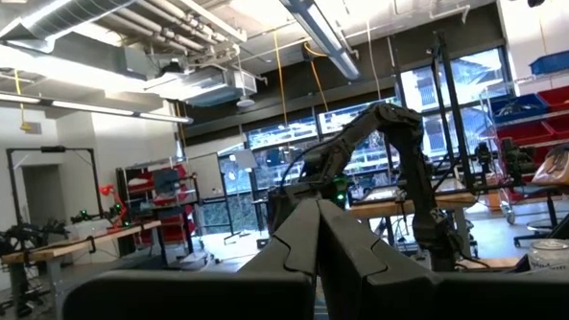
Give the depth of pixel x=295, y=125 relative to the camera. (Unit: metres) 5.13 metres
what depth is pixel x=368, y=29 at
(Unit: metres) 4.47 metres
quick q: pixel x=186, y=132 under 10 metres from the cam? (yes/no) Yes
From where the camera is, is pixel x=340, y=228 the more distant one compared to pixel x=499, y=128? (yes/no) No
Find the distance between pixel x=243, y=33 and the camera. (Unit: metres) 4.10 metres
Guess how far pixel x=525, y=110 is from the lens. (Unit: metres) 3.51 metres
